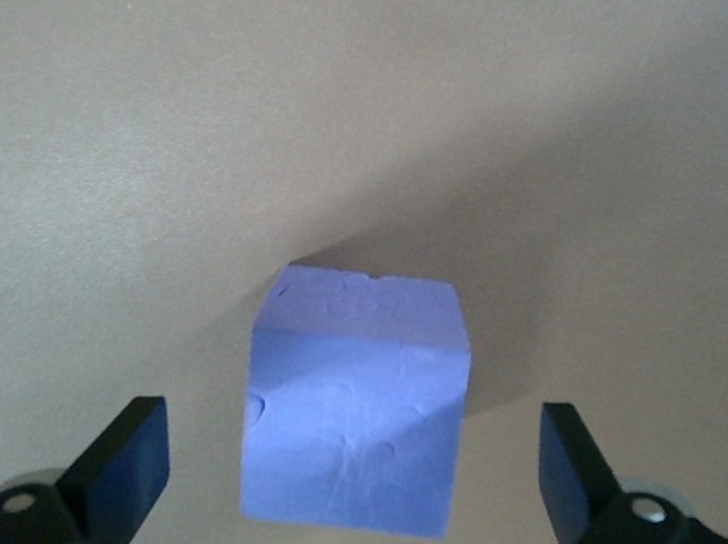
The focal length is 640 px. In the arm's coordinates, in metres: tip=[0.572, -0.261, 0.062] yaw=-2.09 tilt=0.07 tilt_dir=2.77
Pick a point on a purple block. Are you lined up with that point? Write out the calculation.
Purple block: at (359, 383)
Going straight down, the gripper lands at: (356, 416)
Offset right in the picture: about 0.001 m
Offset up in the picture: about 0.010 m
Picture right, in the arm's axes = (cos(yaw), sin(yaw)) = (cos(-2.09), sin(-2.09)) = (-0.496, -0.868)
Picture up, in the arm's axes = (-sin(yaw), cos(yaw)) = (0.868, -0.496)
Move = offset right * picture right + offset up * picture up = 0.001 * (-0.496, -0.868) + 0.010 * (0.868, -0.496) = (0.008, -0.006) m
New position = tip + move = (0.572, -0.261) + (0.008, -0.006) = (0.580, -0.267) m
Distance to move = sqrt(0.008^2 + (-0.006)^2) = 0.010 m
Lined up (within 0.02 m)? 0.010 < 0.02, so yes
